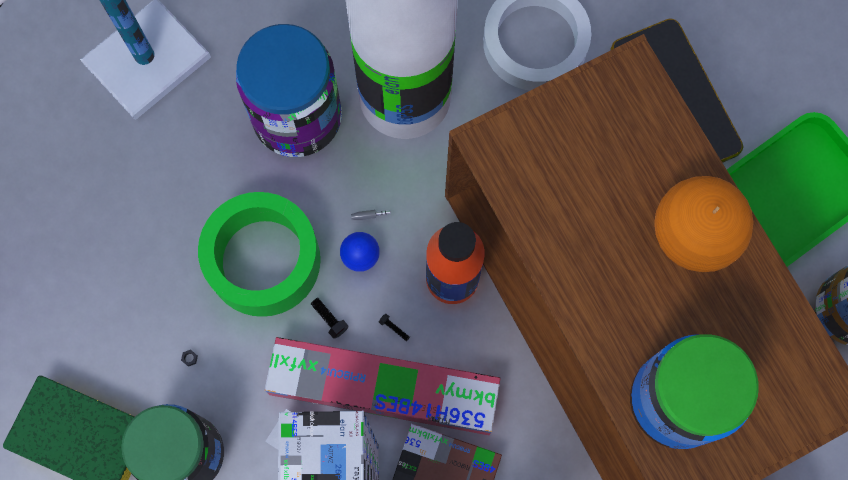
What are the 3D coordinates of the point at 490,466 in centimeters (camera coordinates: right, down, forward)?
(5.7, 19.5, 101.7)

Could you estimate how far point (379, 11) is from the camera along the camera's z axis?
0.88 metres

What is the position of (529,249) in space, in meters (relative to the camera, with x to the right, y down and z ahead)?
(0.081, 0.007, 0.905)

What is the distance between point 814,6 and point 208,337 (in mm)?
664

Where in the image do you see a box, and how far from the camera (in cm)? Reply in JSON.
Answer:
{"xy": [383, 386], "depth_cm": 102.3}

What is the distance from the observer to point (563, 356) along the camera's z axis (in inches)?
41.84

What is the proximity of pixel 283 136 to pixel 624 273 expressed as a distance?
33.8 cm

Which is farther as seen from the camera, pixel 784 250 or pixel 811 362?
pixel 784 250

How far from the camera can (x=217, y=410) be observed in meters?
1.05

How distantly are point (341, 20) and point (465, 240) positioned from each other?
0.32m

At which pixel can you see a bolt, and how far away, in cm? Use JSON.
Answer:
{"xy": [330, 319], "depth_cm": 106.5}

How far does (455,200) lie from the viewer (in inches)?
43.24

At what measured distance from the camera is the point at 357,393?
102.1cm

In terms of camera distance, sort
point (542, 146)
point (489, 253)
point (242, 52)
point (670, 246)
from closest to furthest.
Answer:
point (670, 246), point (542, 146), point (242, 52), point (489, 253)

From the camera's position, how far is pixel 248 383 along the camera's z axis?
1061mm

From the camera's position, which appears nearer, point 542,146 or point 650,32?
point 542,146

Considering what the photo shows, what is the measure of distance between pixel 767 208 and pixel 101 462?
642 millimetres

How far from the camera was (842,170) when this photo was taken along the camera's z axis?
1.11 meters

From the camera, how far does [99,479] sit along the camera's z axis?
1007 mm
